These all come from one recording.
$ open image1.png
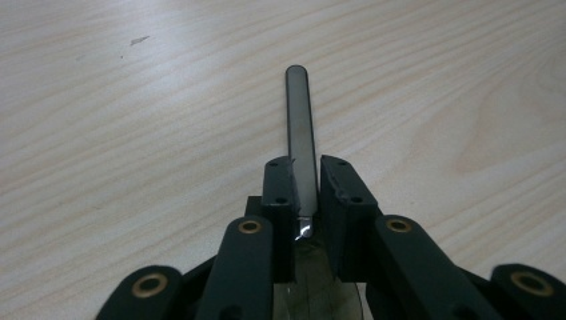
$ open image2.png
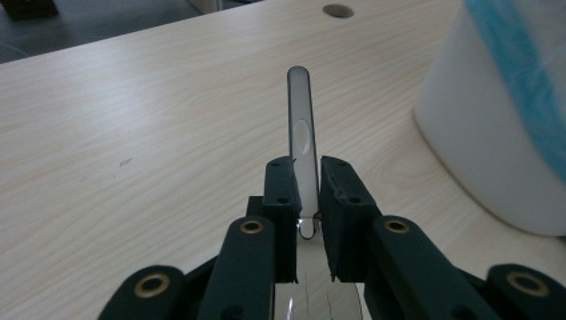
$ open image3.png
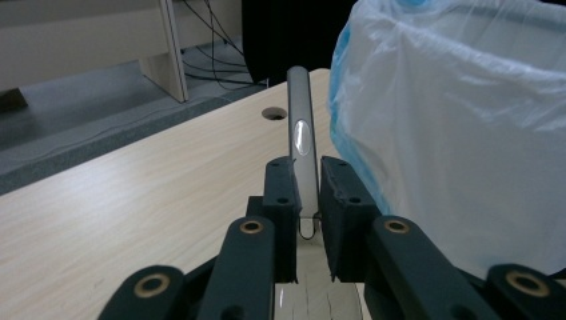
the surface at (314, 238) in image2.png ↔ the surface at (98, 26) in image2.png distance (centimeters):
191.8
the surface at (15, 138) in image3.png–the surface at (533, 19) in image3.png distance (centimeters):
196.5
